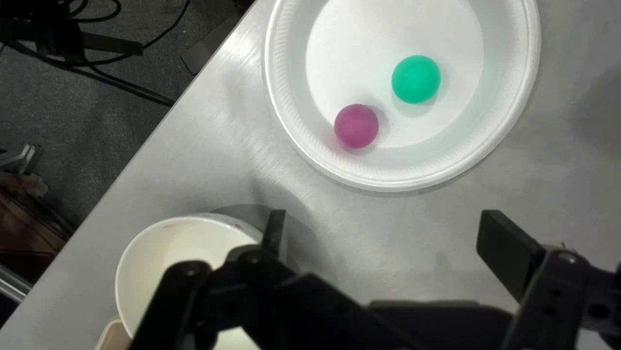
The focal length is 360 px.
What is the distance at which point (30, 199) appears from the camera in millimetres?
1338

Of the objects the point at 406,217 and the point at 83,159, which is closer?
the point at 406,217

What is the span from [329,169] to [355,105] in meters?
0.064

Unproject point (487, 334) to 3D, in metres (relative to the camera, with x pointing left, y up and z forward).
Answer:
(-0.042, -0.038, 0.086)

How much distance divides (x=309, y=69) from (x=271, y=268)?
0.844 ft

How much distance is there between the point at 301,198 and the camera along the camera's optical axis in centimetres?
36.8

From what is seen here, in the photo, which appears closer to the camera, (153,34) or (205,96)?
(205,96)

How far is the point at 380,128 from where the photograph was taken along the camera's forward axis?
337 mm

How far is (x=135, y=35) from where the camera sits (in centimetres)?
114.6

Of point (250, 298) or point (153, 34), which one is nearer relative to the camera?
point (250, 298)

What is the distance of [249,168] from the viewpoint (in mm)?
371

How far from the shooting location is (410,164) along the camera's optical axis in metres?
0.331

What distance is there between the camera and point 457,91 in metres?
0.314

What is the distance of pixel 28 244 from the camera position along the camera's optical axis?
131.3cm

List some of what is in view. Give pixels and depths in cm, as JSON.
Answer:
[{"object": "pink ball", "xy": [357, 126], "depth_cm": 31.0}, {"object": "green ball", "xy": [415, 79], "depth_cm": 29.1}, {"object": "plate", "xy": [358, 63], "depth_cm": 32.4}]

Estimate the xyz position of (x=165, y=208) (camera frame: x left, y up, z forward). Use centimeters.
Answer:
(16.5, -3.7, 40.0)

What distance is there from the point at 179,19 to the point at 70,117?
0.557m

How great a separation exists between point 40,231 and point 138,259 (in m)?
1.262
